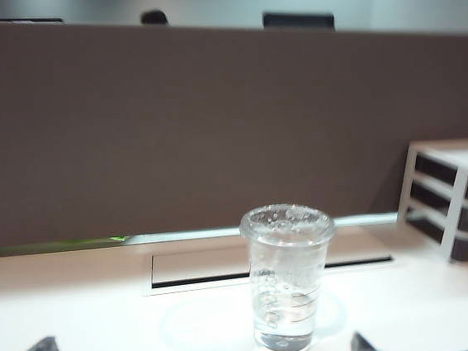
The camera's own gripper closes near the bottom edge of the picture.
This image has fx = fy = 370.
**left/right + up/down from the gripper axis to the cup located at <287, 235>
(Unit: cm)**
right: 5.4 cm, down: 12.6 cm

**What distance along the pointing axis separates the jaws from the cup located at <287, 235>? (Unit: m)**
approx. 0.233 m

